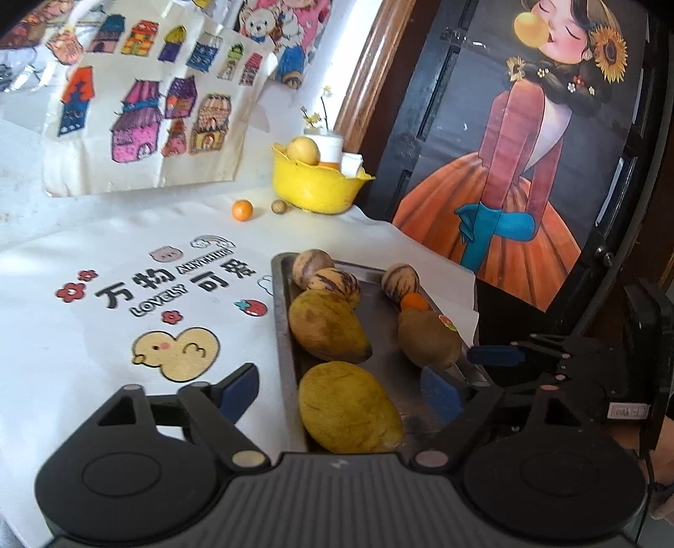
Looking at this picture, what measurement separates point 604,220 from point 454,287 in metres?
0.696

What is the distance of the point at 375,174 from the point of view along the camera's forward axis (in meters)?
0.886

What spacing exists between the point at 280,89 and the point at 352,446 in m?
0.618

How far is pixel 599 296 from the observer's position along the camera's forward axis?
2.496ft

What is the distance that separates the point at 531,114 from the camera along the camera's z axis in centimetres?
66.6

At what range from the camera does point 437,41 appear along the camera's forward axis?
65.7cm

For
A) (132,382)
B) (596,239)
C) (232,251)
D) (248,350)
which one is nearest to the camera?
(132,382)

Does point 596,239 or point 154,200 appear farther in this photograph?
point 596,239

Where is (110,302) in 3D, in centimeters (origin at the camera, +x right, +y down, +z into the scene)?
(-20.0, 0.8, 21.9)

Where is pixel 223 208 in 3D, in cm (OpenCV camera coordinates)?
(-19.4, -14.1, 47.9)

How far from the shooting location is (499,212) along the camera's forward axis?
81.7 centimetres

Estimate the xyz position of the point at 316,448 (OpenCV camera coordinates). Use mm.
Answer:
(-15, 95, 174)

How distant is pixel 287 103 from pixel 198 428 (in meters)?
0.663

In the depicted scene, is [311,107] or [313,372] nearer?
[313,372]

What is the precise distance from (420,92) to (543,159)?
40.8cm

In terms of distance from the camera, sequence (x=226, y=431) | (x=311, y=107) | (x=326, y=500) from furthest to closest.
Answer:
(x=311, y=107)
(x=226, y=431)
(x=326, y=500)

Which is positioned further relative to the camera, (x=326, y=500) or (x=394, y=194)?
(x=394, y=194)

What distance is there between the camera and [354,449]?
163 mm

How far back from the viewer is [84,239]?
271mm

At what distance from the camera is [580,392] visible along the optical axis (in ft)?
0.500

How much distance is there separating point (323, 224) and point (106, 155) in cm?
38.8

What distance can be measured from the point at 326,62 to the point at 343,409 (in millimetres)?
729

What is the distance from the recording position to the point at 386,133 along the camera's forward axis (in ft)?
2.625
